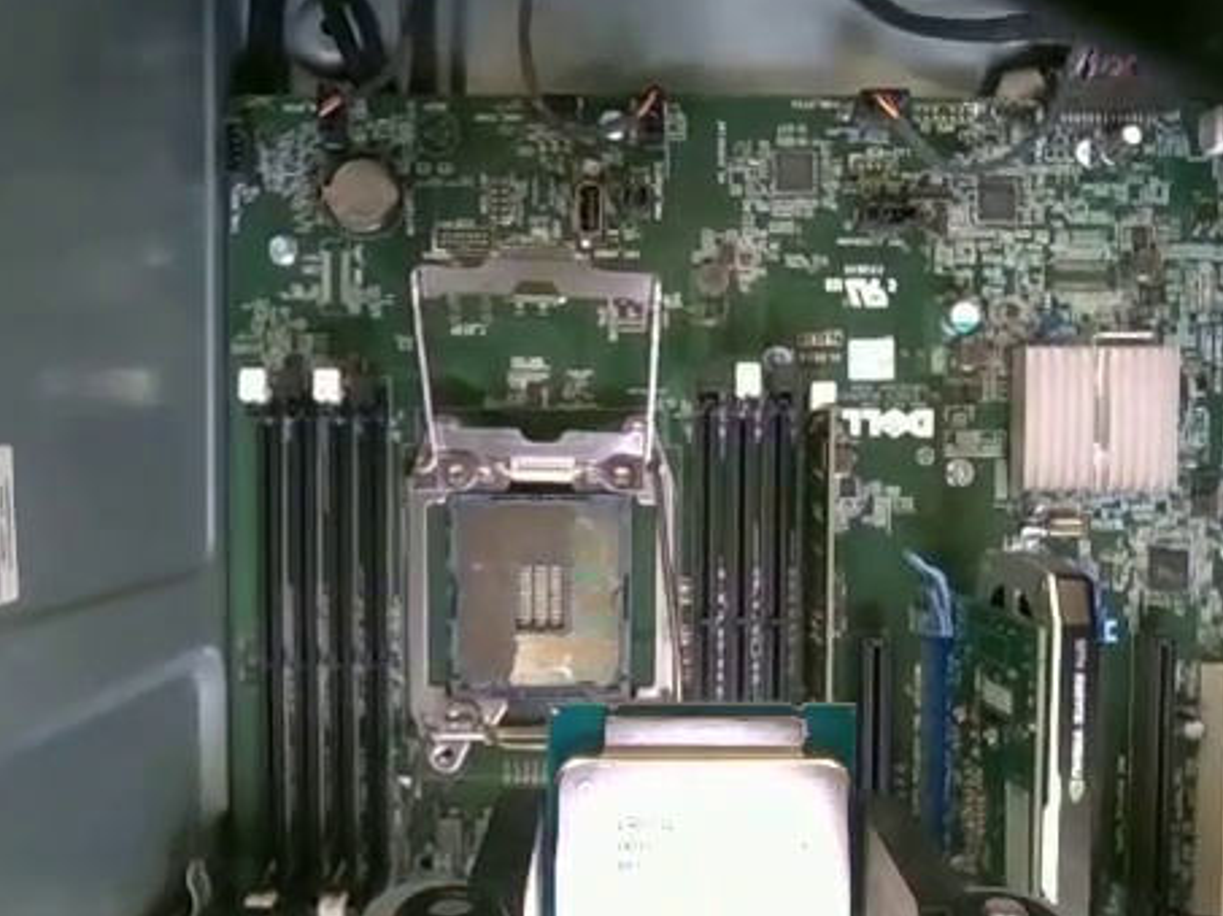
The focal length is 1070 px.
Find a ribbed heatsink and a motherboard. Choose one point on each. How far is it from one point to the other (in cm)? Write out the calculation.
Ribbed heatsink: pixel (1092, 417), depth: about 29.5 cm
Motherboard: pixel (940, 241), depth: about 30.4 cm
Gap in the image plane: about 6.4 cm
Depth gap = 30.4 - 29.5 = 0.9 cm
Distance = sqrt(gap in the image plane^2 + depth gap^2) = sqrt(6.4^2 + 0.9^2) = 6.5 cm
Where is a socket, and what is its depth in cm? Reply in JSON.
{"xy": [533, 593], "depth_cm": 30.5}
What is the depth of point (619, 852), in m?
0.15
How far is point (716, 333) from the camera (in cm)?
30.5
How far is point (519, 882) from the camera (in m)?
0.12
